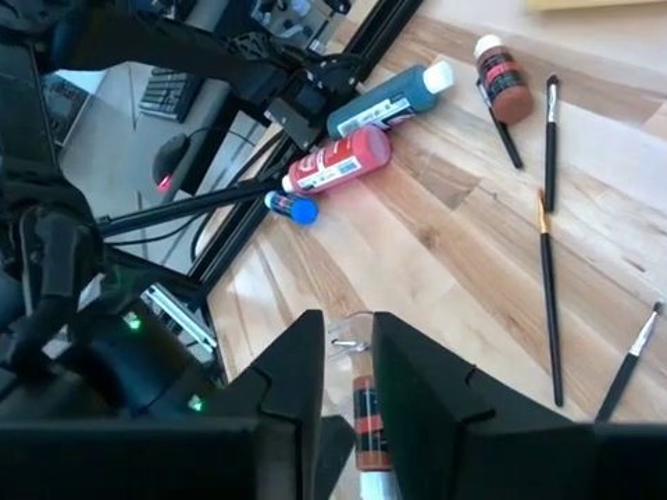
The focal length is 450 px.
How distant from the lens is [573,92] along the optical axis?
1.313ft

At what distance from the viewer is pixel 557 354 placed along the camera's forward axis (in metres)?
0.328

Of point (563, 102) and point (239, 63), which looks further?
point (239, 63)

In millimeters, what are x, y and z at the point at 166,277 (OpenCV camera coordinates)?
(-267, 43, 703)

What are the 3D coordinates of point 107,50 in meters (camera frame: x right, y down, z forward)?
(-0.223, -0.196, 0.429)

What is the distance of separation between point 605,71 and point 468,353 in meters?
0.259

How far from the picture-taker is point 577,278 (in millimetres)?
339

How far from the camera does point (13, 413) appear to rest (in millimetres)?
191

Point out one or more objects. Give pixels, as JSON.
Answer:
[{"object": "small brown bottle", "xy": [368, 431]}]

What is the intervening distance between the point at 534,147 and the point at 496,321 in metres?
0.158

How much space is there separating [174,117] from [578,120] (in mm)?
851

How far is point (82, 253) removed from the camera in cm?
23.1

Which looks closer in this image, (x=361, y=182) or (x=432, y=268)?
(x=432, y=268)

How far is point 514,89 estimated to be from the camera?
40.8 centimetres

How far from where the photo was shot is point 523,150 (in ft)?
1.357

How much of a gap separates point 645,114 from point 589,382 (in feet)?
0.668

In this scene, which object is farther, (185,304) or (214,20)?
(214,20)

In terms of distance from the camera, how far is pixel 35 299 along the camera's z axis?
0.703 ft
